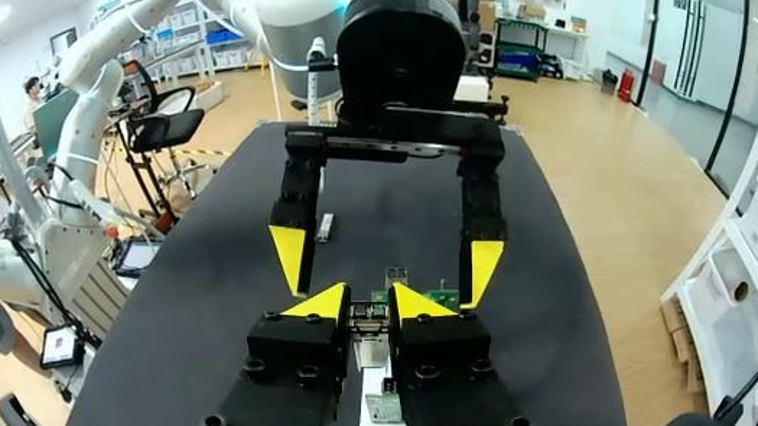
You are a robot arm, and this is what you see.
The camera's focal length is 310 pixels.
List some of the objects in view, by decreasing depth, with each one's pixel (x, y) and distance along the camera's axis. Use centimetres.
1. cardboard box: [532, 12], 318.7 cm
2. red fire extinguisher: [627, 80], 294.7 cm
3. cardboard box: [487, 10], 272.4 cm
4. black office chair: [150, 132], 137.8 cm

